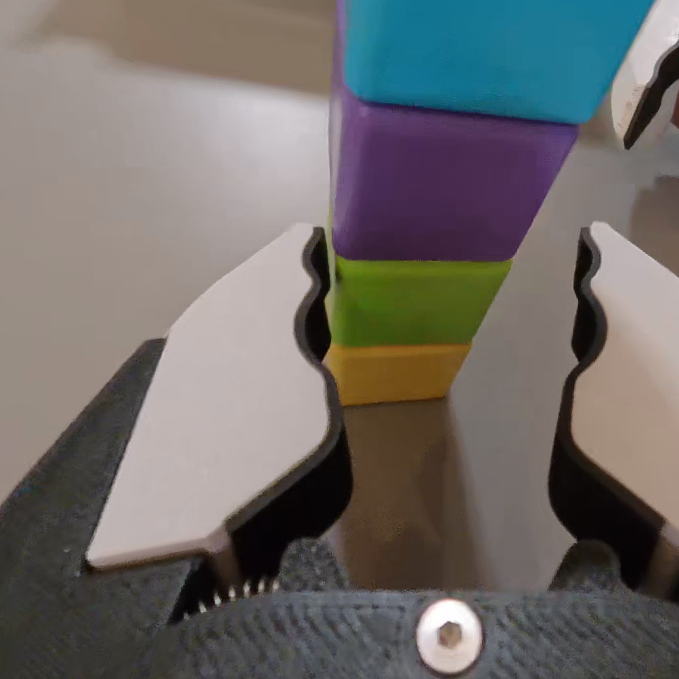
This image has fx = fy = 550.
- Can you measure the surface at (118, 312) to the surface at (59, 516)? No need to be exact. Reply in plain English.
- Measured point to point, the surface at (118, 312) and the surface at (59, 516) are 14 cm apart.
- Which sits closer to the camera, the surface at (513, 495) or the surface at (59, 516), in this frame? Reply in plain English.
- Of the surface at (513, 495) and the surface at (59, 516), the lower depth value goes to the surface at (59, 516).
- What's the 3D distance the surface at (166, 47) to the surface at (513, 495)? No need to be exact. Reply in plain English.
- The segment joining the surface at (166, 47) and the surface at (513, 495) has a length of 26 cm.
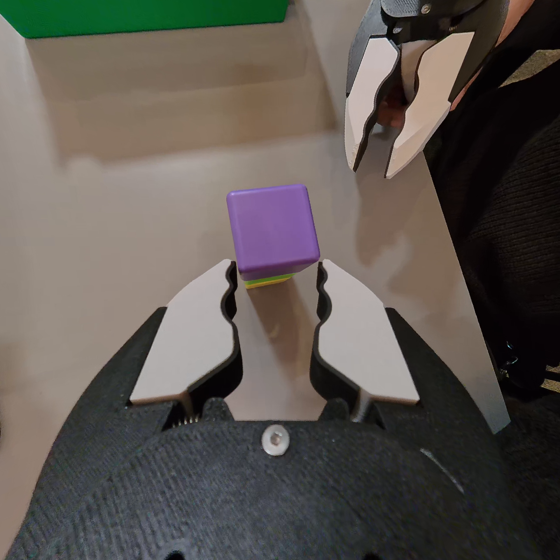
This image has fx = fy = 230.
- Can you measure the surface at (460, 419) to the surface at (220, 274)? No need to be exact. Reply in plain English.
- Measured point to point, the surface at (460, 419) and the surface at (220, 274) are 10 cm apart.
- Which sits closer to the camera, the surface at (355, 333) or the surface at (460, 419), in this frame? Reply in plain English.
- Of the surface at (355, 333) and the surface at (460, 419), the lower depth value goes to the surface at (460, 419).
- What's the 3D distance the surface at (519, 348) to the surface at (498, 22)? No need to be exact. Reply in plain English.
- The segment joining the surface at (519, 348) and the surface at (498, 22) has a length of 36 cm.
